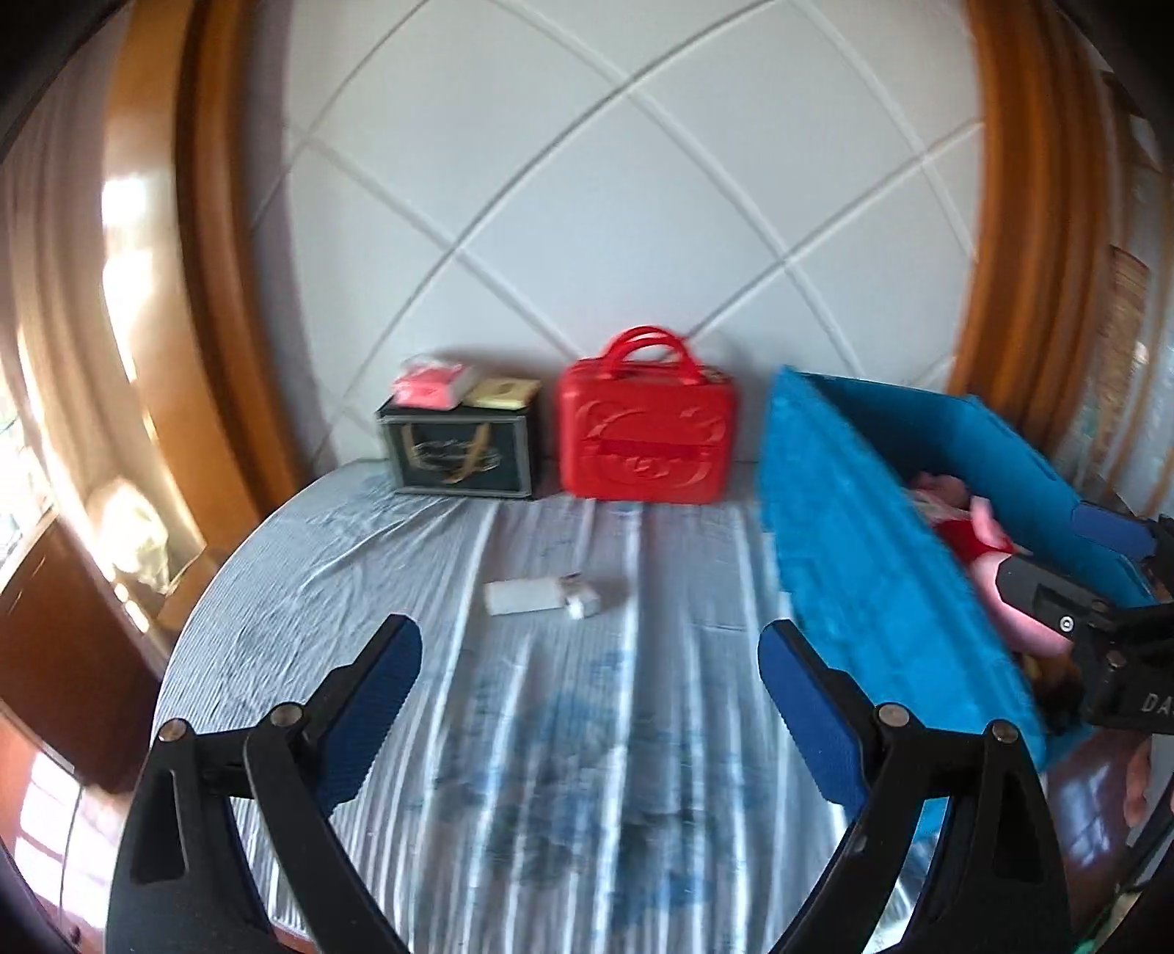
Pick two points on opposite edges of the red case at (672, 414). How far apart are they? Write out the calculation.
Real size ≈ 27.7 cm
Endpoints: (559, 409), (735, 418)
Apparent size = √((735 − 559)² + (418 − 409)²) = 176 px
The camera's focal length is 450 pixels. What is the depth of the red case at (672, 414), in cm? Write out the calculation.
Depth = focal length × real size ÷ apparent size = 450 × 27.7 ÷ 176 = 70.8 cm
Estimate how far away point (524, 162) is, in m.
0.595
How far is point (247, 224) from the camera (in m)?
0.587
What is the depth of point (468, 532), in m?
0.737
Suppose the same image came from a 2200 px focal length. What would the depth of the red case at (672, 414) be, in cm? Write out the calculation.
Depth = focal length × real size ÷ apparent size = 2200 × 27.7 ÷ 176 = 346.2 cm
